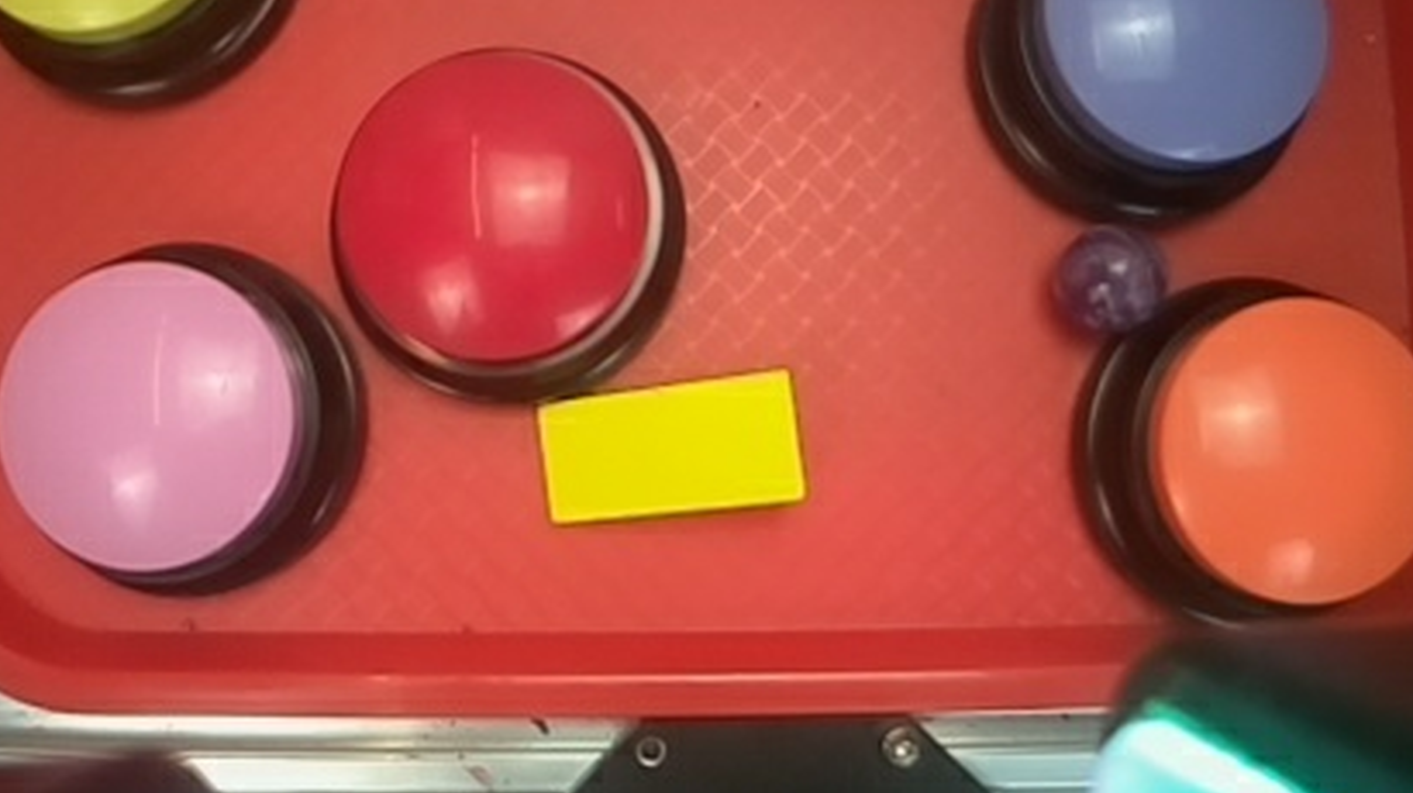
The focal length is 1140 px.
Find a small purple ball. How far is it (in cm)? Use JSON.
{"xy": [1111, 284], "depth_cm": 27.0}
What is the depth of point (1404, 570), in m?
0.29
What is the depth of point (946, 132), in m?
0.30
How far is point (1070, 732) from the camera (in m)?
0.29
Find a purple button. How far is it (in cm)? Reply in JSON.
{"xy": [1173, 29], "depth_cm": 26.3}
